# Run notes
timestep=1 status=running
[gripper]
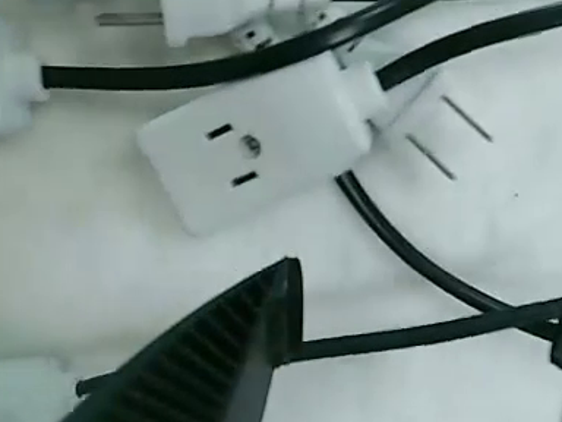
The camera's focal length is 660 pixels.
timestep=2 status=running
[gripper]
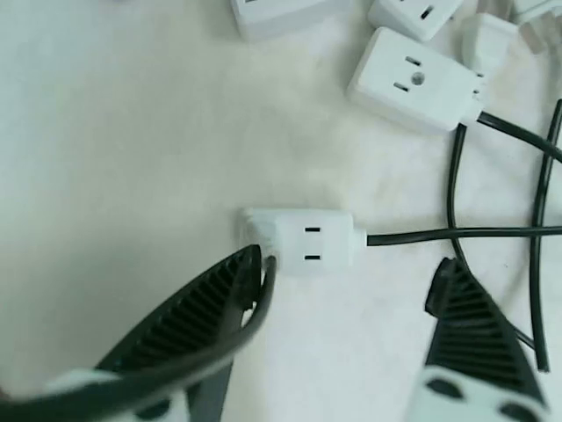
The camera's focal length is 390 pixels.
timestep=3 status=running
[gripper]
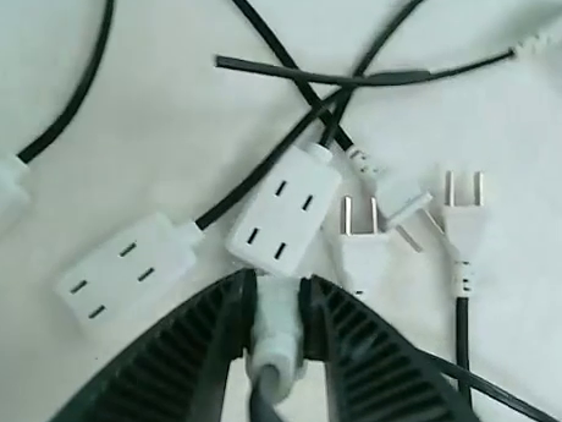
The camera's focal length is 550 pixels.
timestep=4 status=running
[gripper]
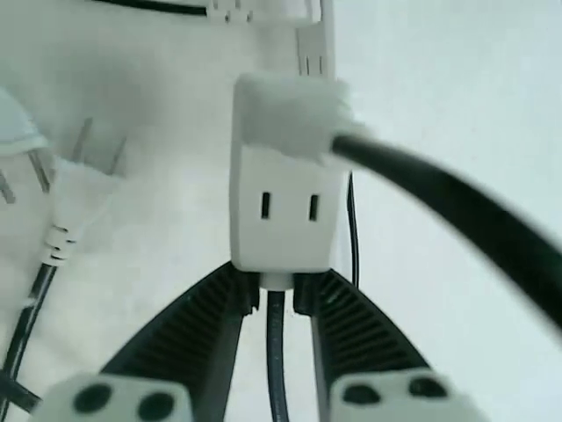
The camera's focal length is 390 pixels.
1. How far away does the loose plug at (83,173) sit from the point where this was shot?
14.5 cm
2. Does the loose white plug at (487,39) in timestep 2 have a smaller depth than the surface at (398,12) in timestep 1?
No
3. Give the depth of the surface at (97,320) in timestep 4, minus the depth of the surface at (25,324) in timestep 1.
-3.3 cm
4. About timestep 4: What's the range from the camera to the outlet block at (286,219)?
10.7 cm
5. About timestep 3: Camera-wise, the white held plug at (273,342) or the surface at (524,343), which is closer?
The white held plug at (273,342)
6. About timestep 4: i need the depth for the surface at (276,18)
15.1 cm
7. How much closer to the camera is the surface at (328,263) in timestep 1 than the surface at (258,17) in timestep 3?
6.8 cm
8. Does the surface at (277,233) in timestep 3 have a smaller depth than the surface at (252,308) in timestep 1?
No
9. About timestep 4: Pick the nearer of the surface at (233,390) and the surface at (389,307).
The surface at (233,390)
